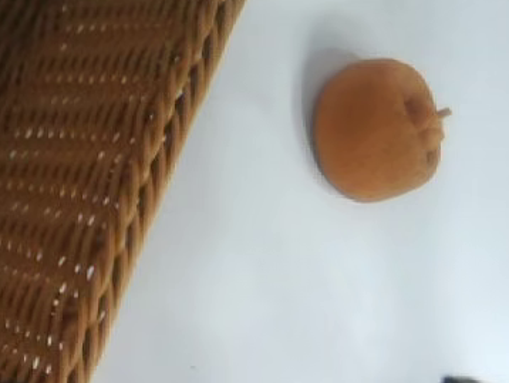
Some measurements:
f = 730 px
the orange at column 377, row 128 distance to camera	401 mm
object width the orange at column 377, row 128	75 mm
